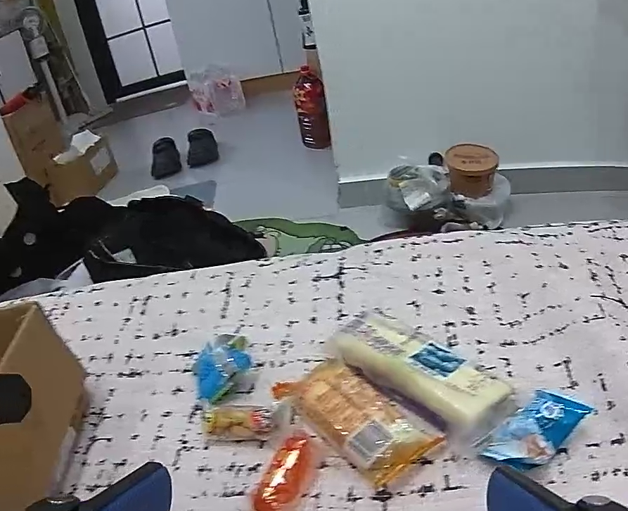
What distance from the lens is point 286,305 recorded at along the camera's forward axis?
1.384ft

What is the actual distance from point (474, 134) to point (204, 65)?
5.208 ft

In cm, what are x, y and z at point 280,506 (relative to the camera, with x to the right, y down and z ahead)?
(-1.9, 13.4, 26.1)

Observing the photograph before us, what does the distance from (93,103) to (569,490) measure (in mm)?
3349

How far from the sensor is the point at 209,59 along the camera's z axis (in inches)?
96.31

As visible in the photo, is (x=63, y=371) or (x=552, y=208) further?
(x=552, y=208)

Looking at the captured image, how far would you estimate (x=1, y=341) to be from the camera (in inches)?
13.92

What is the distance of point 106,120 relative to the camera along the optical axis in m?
2.828

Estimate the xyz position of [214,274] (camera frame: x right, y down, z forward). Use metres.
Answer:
(-0.090, 0.016, 0.475)

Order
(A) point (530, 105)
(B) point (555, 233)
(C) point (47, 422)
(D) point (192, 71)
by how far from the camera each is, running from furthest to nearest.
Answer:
(D) point (192, 71), (A) point (530, 105), (B) point (555, 233), (C) point (47, 422)

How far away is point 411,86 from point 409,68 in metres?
0.050

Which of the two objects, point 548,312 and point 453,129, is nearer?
point 548,312

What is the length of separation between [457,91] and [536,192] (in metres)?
0.364

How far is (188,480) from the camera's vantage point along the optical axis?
0.307 meters

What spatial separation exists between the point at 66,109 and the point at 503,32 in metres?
2.670

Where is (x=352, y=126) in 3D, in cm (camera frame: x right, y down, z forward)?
(10.3, -35.6, 141.3)

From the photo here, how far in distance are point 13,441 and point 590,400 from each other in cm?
35.9

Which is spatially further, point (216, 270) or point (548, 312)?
point (216, 270)

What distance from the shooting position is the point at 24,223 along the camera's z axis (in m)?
1.343

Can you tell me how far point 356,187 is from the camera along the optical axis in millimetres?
1455

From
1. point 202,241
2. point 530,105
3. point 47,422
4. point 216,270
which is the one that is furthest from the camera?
point 530,105

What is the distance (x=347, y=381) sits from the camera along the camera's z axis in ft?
1.039

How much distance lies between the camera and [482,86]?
4.207 ft
